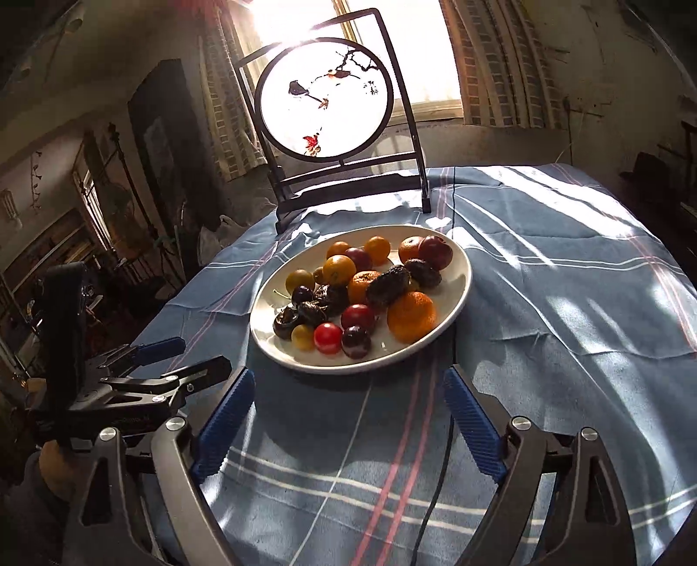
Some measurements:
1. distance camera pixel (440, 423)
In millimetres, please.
177 mm
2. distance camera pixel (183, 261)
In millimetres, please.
1674 mm
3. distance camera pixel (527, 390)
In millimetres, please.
167 mm
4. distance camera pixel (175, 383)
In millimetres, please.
128 mm
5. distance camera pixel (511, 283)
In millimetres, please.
250 mm
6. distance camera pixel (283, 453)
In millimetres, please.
188 mm
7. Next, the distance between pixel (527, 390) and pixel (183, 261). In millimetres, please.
2051 mm
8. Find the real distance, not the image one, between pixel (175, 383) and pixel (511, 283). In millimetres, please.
308 mm
